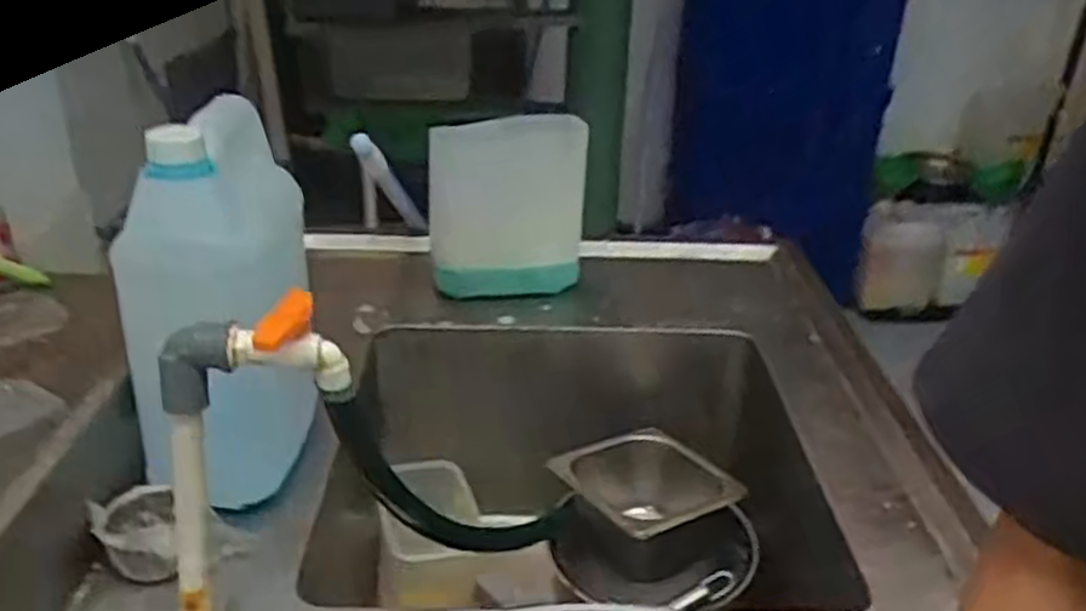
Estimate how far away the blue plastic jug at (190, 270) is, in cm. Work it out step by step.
Edge pixels: (205, 104), (233, 509)
Physical span: about 33.4 cm
Span in the image = sqrt((233 - 205)^2 + (509 - 104)^2) = 406 px
Focal length: about 900 px
Distance = focal length * physical span / span in the image = 900 * 33.4 / 406 = 74.0 cm
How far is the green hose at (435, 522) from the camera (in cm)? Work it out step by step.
Edge pixels: (320, 391), (559, 525)
Physical span: about 21.1 cm
Span in the image = sqrt((559 - 320)^2 + (525 - 391)^2) = 274 px
Distance = focal length * physical span / span in the image = 900 * 21.1 / 274 = 69.3 cm
